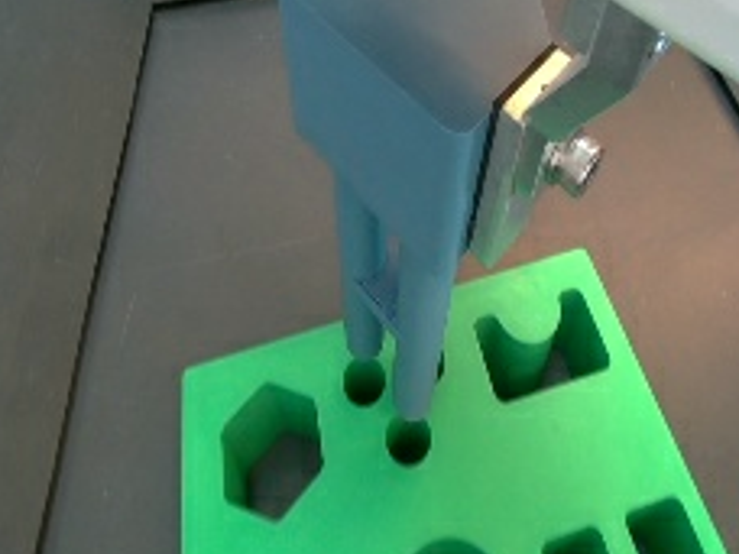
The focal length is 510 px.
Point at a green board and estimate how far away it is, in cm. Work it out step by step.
Pixel: (546, 468)
Endpoints: (183, 451), (675, 451)
Apparent size = 675 - 183 = 492 px
Real size ≈ 23.5 cm
Distance = focal length × real size / apparent size = 510 × 23.5 / 492 = 24.4 cm
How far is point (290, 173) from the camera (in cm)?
40.1
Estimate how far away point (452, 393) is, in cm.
25.4
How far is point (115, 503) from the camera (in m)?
0.29
